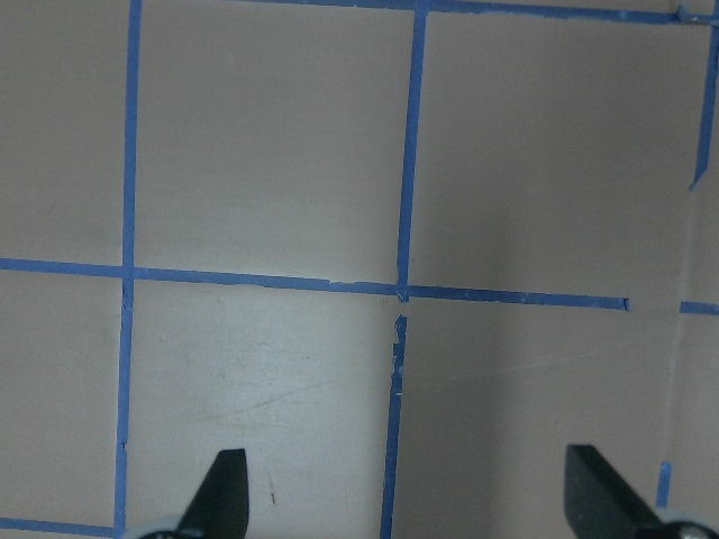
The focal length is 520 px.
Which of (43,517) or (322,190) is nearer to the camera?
(322,190)

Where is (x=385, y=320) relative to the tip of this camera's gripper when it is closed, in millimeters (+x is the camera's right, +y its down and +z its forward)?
(8, -15, 292)

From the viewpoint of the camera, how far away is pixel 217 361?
0.46 metres

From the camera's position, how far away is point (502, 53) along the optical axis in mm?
433

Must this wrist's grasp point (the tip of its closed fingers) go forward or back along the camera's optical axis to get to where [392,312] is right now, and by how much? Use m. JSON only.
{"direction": "forward", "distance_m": 0.291}

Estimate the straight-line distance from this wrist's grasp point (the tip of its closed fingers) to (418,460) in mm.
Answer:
322

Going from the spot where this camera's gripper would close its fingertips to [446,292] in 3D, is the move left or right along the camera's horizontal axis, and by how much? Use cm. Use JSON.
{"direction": "right", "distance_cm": 6.0}

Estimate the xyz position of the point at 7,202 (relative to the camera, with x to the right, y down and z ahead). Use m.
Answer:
(-0.311, -0.061, 0.455)

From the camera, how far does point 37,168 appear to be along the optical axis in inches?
17.79

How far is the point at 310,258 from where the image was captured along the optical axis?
0.45 metres

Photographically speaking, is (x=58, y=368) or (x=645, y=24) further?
(x=58, y=368)

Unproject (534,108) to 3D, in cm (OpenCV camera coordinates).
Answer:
(14.3, -13.7, 43.5)

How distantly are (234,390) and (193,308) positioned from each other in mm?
81

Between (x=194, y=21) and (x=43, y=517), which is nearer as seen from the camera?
(x=194, y=21)

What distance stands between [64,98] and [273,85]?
181 mm

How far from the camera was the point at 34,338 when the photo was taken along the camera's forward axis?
463mm

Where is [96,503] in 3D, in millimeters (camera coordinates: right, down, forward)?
(-243, 211, 473)

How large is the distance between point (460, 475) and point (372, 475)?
77 millimetres

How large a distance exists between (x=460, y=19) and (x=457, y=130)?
3.58 inches

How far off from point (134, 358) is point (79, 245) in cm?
11.1

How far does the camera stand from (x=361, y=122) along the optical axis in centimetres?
44.1

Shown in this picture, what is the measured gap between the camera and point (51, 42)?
1.454 feet

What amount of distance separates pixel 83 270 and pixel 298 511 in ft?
0.94

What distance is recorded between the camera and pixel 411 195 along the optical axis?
1.457 feet

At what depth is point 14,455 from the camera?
0.47m
